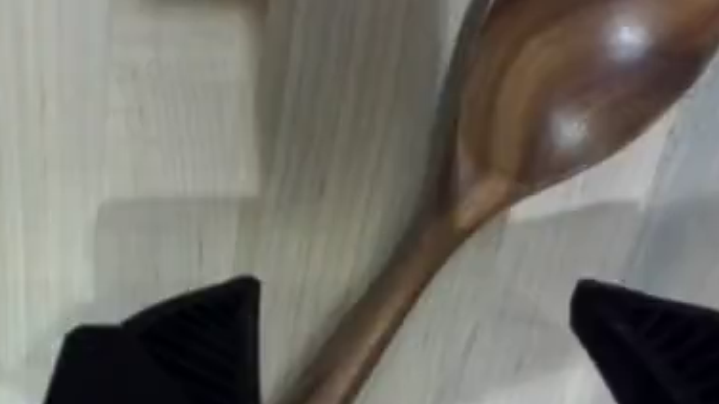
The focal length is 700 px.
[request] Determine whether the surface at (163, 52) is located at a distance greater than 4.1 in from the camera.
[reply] yes
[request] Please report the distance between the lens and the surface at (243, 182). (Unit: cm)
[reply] Roughly 22.9 cm.
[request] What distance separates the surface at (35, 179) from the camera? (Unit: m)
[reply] 0.216 m, roughly.
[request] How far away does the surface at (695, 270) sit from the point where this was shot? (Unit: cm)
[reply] 26.7 cm.
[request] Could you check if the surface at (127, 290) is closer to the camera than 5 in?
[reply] no
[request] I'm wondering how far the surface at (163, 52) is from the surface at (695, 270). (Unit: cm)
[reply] Around 20.0 cm, point to point.
